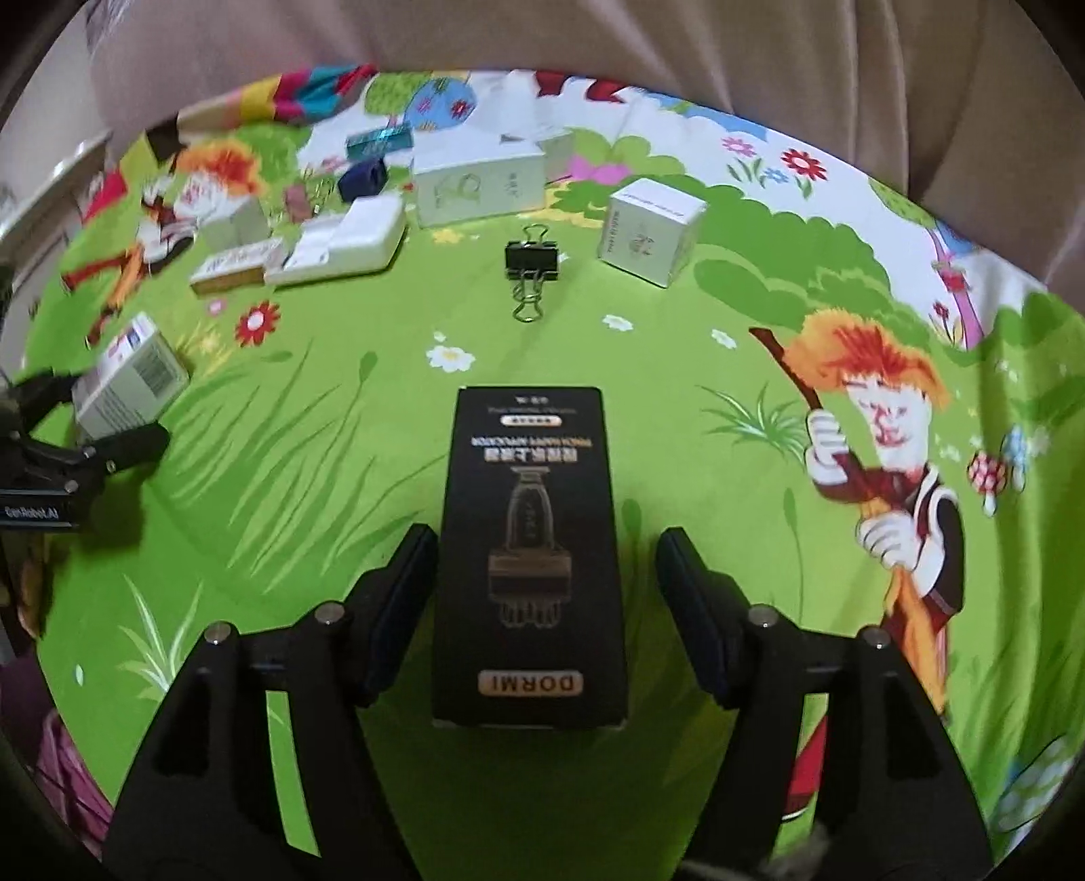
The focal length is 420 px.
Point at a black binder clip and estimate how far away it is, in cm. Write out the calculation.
Position in the image: (533, 258)
Endpoints: (506, 273), (557, 273)
Apparent span = 557 − 506 = 51 px
True span ≈ 2.5 cm
Distance = focal length × true span / apparent span = 420 × 2.5 / 51 = 20.6 cm
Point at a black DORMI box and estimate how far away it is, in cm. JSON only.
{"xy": [529, 631], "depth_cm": 8.0}
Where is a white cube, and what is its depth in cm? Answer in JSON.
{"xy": [649, 230], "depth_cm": 18.1}
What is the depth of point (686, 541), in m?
0.104
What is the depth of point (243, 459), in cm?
13.8
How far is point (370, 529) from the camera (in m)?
0.124
